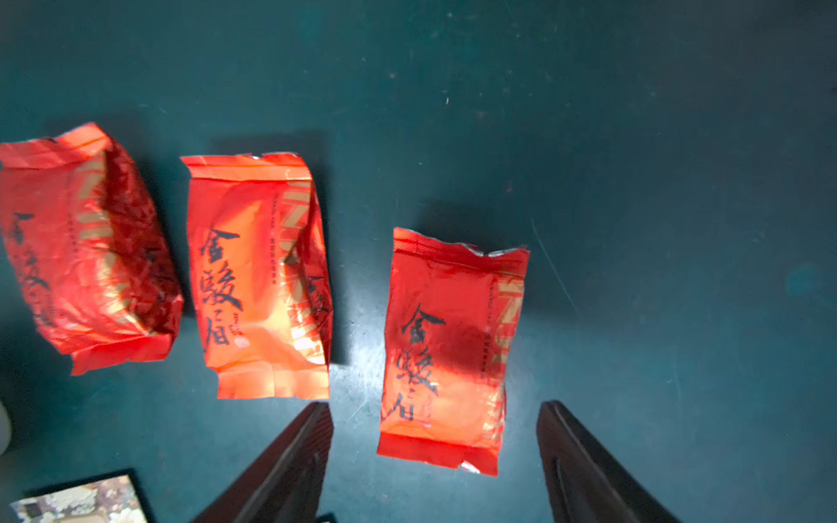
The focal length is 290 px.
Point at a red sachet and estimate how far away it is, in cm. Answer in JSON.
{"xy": [454, 287], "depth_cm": 11.9}
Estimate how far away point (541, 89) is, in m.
0.127
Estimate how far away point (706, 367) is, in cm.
13.6
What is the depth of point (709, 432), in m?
0.139
